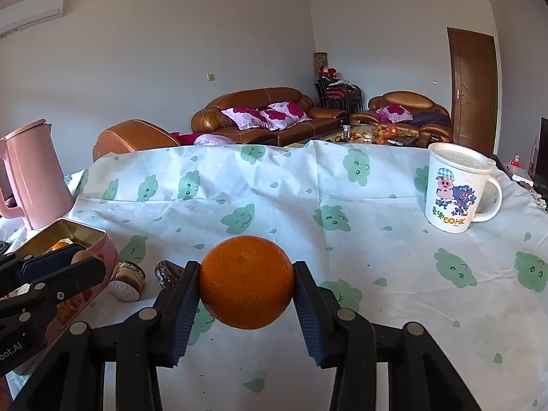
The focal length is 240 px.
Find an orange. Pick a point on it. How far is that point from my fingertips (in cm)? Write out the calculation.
Where the fingertips would meet: at (246, 271), depth ≈ 12.9 cm
Orange: at (246, 282), depth ≈ 9.9 cm
Forward = object depth − fingertip depth = 9.9 − 12.9 = -3.0 cm
Right of the fingertips ≈ 0.0 cm
Down from the fingertips ≈ -0.4 cm
Straight-line distance = √(forward² + right² + down²) = √((-3.0)² + 0.0² + (-0.4)²) = 3.0 cm
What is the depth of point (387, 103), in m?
3.034
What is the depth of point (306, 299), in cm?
9.0
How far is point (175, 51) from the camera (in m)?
2.310
